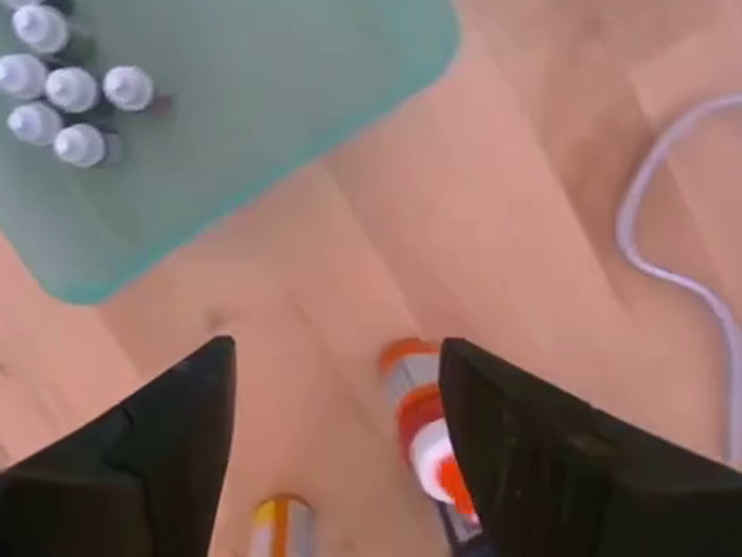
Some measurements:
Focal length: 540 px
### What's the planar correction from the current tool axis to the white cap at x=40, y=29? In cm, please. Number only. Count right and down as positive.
(-11, -7)

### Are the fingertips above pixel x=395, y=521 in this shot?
yes

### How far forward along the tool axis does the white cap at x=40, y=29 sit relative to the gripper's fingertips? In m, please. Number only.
0.14

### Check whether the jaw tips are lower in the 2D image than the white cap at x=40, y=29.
yes

